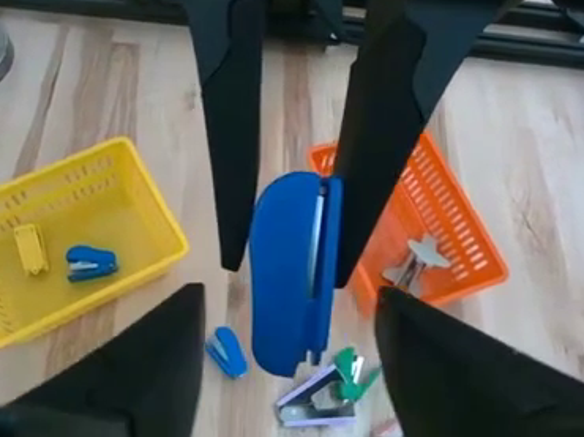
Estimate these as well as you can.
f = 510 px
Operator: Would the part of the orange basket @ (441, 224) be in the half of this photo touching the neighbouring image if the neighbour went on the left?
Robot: No.
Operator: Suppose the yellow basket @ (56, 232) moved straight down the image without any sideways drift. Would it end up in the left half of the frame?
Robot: Yes.
